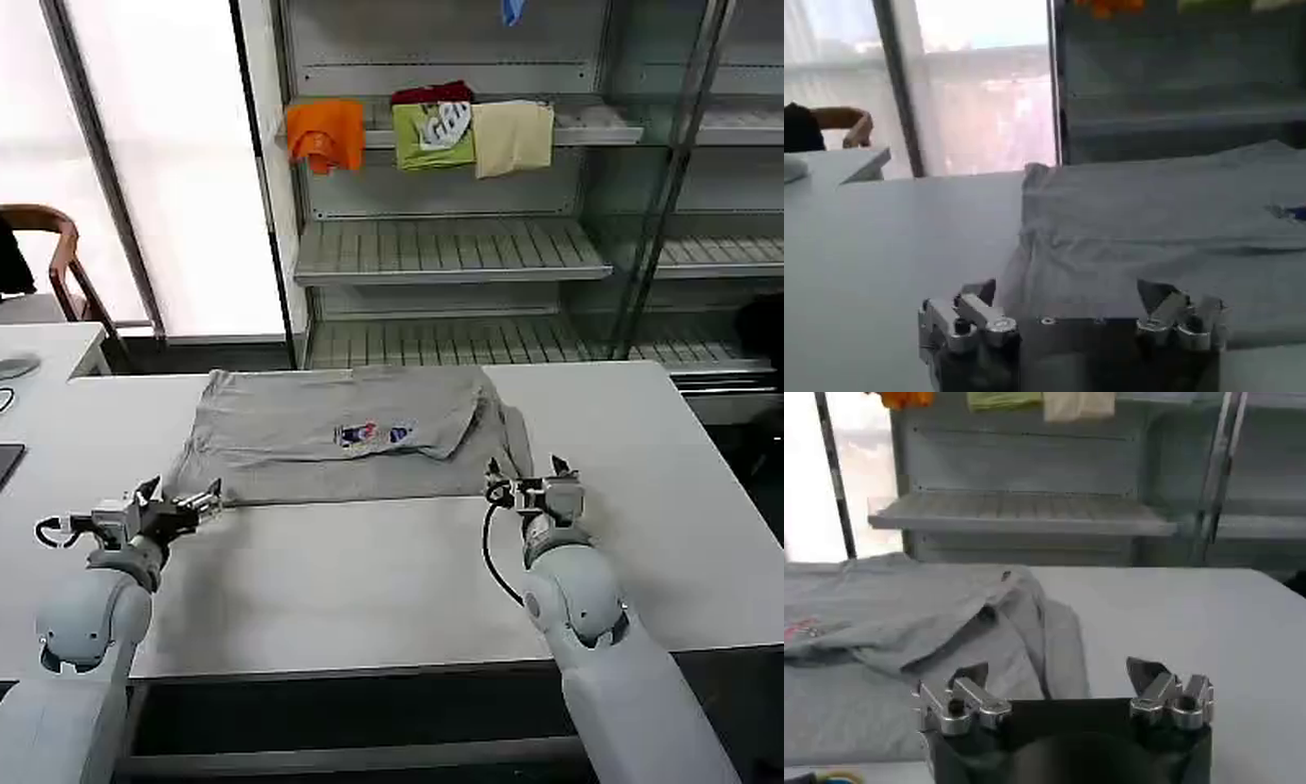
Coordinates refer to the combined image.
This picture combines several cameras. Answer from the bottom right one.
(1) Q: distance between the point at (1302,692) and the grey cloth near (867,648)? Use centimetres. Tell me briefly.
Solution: 37.5 cm or so.
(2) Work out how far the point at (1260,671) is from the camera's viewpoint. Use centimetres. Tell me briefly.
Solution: Close to 30.7 cm.
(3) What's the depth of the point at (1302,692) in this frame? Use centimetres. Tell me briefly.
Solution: Looks like 28.3 cm.
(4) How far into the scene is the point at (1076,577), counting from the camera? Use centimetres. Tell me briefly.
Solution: Somewhere near 49.1 cm.
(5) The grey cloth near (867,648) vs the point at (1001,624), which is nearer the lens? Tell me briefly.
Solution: The grey cloth near (867,648) is the nearer one.
